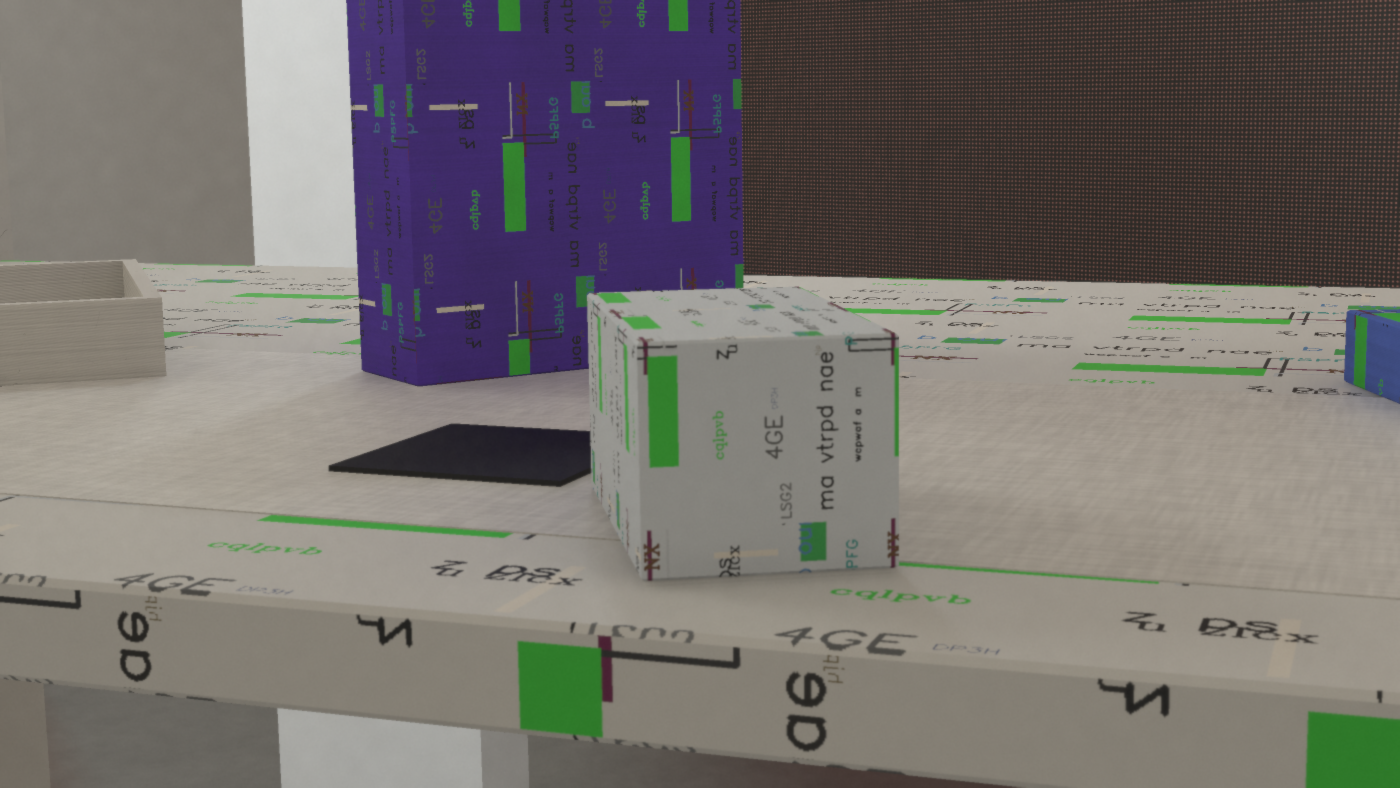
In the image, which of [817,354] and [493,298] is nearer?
[817,354]

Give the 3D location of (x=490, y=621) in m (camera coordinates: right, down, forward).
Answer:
(-0.051, 0.056, 0.483)

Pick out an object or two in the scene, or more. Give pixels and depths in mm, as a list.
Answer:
- tile (482, 455): 679 mm

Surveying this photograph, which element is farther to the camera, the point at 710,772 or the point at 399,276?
the point at 710,772

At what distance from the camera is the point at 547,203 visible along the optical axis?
871 millimetres

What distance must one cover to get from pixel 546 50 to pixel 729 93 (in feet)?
0.32

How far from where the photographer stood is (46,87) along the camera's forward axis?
3491 mm

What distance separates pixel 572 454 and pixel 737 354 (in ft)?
0.60

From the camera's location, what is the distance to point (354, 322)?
1.09 meters

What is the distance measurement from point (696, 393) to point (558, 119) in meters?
0.39

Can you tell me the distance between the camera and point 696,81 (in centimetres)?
90.6

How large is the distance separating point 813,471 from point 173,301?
0.78 meters

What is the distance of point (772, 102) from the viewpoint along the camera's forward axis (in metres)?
4.84

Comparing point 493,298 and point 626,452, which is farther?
point 493,298

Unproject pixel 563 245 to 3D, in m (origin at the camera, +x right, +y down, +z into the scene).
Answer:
(-0.061, -0.066, 0.878)

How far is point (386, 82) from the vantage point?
0.84 meters

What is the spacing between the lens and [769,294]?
60.9 centimetres

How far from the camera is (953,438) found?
2.325ft
